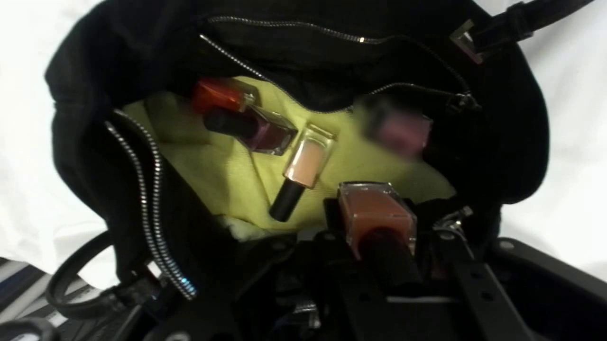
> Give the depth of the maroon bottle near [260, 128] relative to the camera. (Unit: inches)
In this image, the depth of the maroon bottle near [260, 128] is roughly 9.5 inches.
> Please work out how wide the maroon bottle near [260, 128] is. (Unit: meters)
A gripper closing on the maroon bottle near [260, 128] needs an opening of about 0.028 meters.
